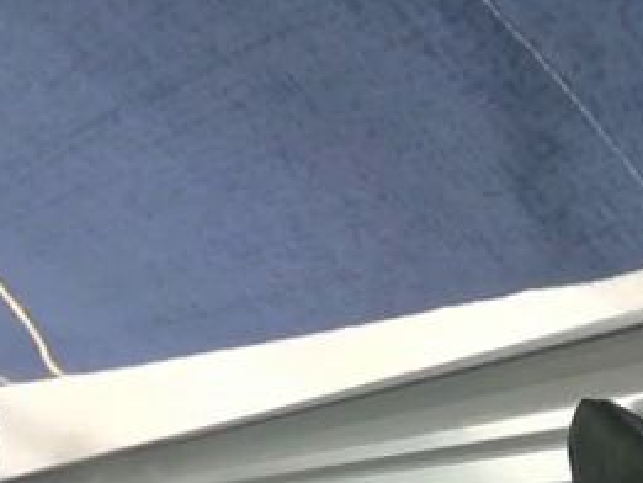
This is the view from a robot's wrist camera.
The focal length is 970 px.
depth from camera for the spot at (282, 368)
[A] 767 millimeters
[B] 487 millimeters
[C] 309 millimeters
[C] 309 millimeters
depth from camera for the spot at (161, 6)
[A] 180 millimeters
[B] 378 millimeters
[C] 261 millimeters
[A] 180 millimeters
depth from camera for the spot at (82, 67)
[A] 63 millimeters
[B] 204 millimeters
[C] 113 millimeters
[B] 204 millimeters
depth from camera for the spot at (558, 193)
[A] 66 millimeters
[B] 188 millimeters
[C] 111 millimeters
[B] 188 millimeters
